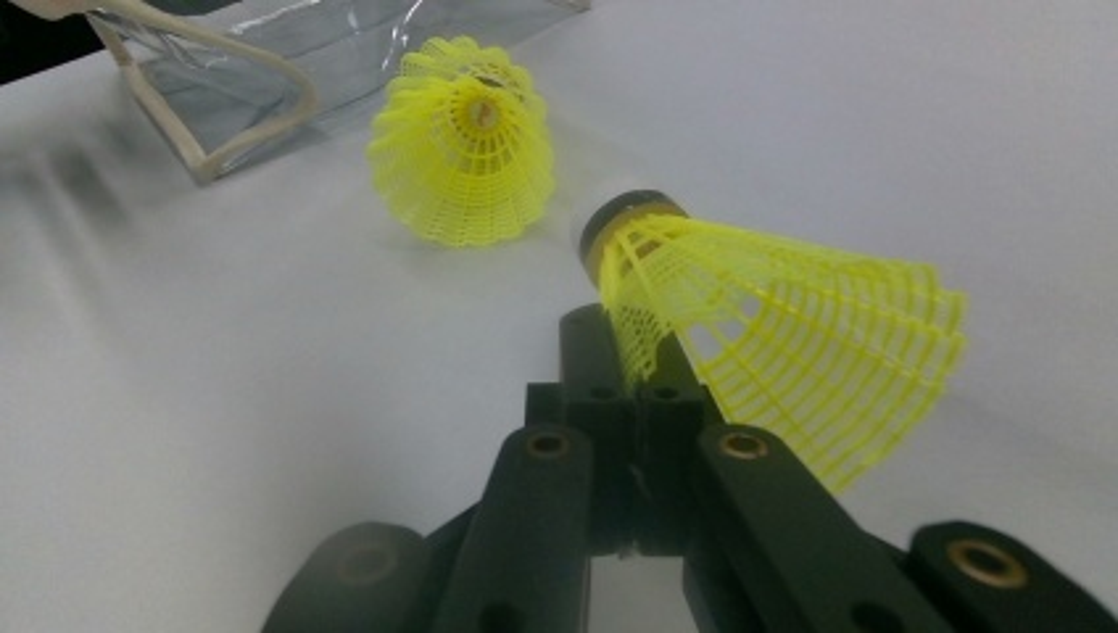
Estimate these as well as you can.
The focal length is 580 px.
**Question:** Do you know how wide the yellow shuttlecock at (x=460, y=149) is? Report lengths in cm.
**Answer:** 6.3 cm

